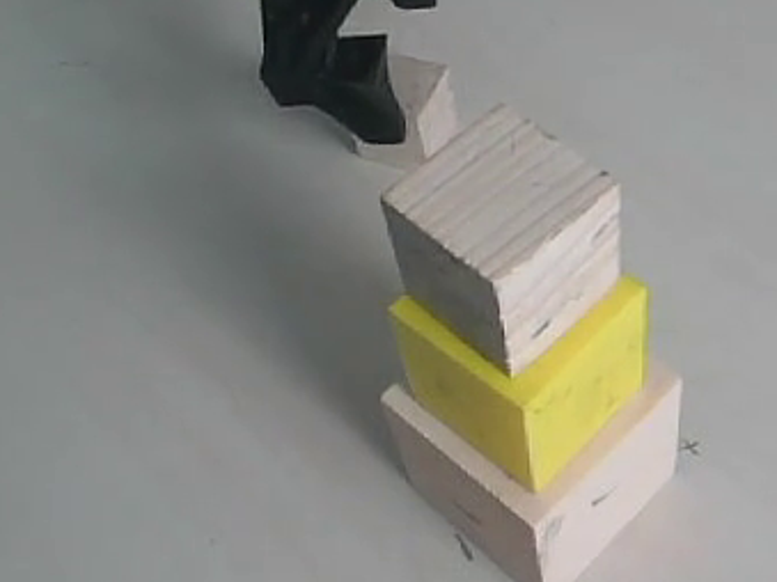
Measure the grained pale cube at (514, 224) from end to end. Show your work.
True size ≈ 6.8 cm
Endpoints: (429, 311), (581, 158)
Apparent size = √((581 − 429)² + (311 − 158)²) = 216 px
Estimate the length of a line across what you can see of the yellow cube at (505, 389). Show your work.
True size ≈ 8.2 cm
Endpoints: (416, 397), (642, 378)
Apparent size = √((642 − 416)² + (397 − 378)²) = 227 px
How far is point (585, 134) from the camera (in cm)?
59.7
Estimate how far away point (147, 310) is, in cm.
55.2
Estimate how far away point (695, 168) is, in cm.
58.0
